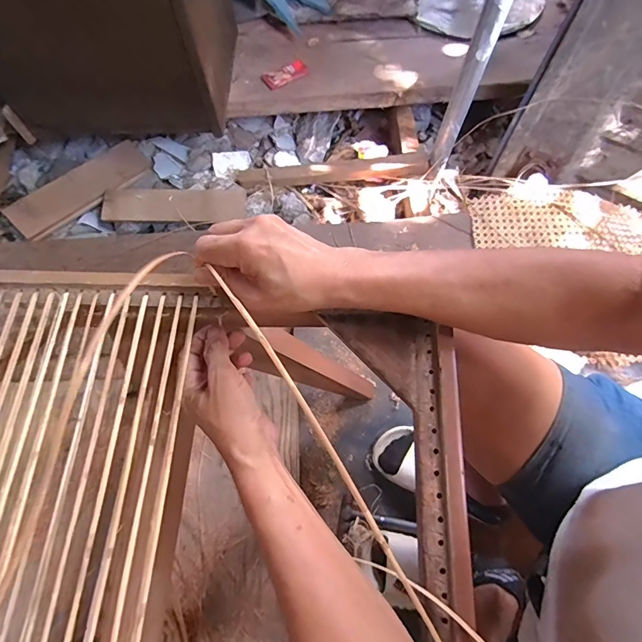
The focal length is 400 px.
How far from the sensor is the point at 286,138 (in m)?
1.30

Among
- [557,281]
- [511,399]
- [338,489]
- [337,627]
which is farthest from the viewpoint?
[338,489]

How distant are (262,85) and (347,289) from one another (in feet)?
3.50

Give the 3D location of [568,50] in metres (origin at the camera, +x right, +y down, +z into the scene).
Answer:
(0.586, -0.641, 0.939)

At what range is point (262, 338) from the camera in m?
0.28

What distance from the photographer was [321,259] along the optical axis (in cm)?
31.9

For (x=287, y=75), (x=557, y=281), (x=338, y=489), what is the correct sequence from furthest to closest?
(x=287, y=75) > (x=338, y=489) > (x=557, y=281)

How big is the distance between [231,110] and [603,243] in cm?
103.0

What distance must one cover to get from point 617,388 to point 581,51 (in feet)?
2.92

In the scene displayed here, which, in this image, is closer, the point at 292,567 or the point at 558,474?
the point at 292,567

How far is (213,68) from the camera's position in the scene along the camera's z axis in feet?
3.21

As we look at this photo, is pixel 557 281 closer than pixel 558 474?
Yes

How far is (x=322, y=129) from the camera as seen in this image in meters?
1.26

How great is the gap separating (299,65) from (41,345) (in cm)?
114.4

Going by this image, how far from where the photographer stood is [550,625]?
0.35 meters

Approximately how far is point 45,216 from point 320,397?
921mm

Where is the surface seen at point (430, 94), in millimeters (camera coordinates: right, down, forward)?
(315, -654, 1140)

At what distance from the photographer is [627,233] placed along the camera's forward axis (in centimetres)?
94.9

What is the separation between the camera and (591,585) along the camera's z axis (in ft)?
1.03

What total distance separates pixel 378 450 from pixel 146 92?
100.8 cm

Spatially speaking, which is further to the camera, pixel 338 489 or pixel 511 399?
pixel 338 489

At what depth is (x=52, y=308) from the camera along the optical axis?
0.38m

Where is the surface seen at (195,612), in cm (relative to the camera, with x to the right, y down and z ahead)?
(-21.0, 48.8, 66.3)
